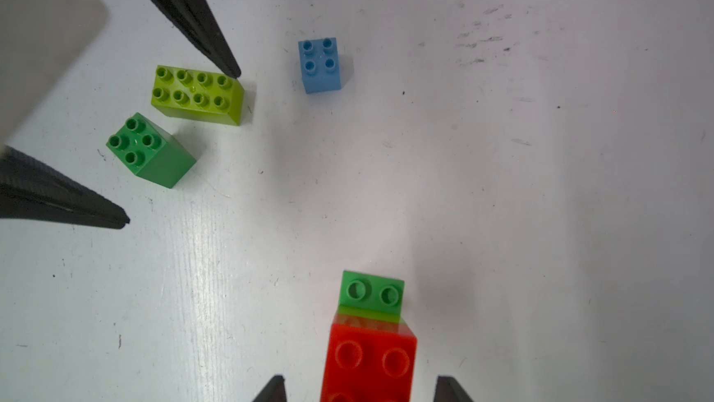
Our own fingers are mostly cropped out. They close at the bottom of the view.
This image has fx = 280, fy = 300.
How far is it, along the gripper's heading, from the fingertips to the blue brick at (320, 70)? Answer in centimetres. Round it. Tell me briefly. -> Around 20 centimeters forward.
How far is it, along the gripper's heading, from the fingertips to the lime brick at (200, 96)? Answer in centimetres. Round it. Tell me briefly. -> Around 18 centimeters forward.
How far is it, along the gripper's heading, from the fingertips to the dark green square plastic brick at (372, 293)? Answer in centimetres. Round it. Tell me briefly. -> Around 5 centimeters forward.
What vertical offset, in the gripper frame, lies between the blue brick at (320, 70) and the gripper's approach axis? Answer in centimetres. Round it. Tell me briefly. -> Nudge it 10 centimeters up.
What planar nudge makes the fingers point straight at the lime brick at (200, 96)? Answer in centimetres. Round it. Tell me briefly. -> Slide 13 centimeters to the left and 8 centimeters up.
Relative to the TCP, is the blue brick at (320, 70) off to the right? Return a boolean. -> false
